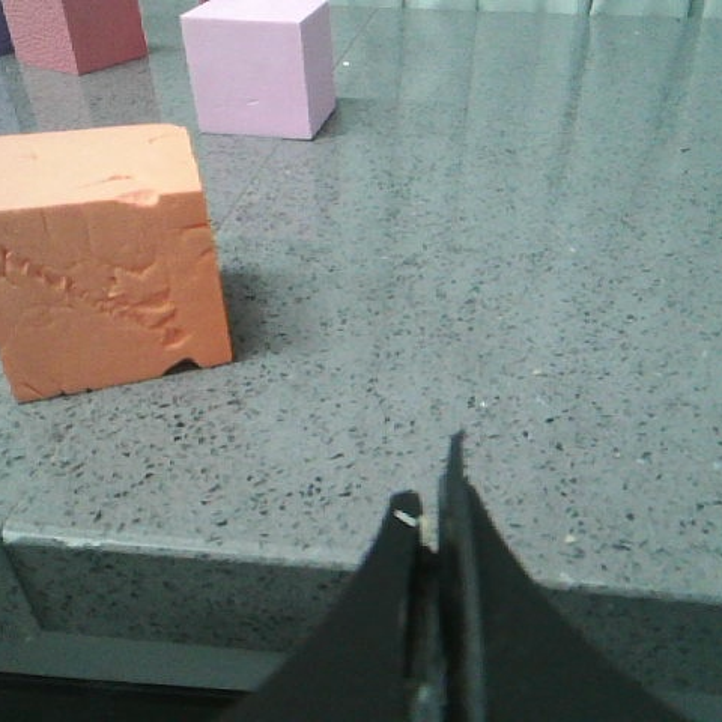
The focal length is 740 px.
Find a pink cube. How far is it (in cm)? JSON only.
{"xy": [257, 68], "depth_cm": 38.4}
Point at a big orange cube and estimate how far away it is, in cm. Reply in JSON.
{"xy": [91, 256], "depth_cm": 20.3}
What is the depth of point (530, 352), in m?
0.245
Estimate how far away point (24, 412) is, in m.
0.216
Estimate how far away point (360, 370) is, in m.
0.236
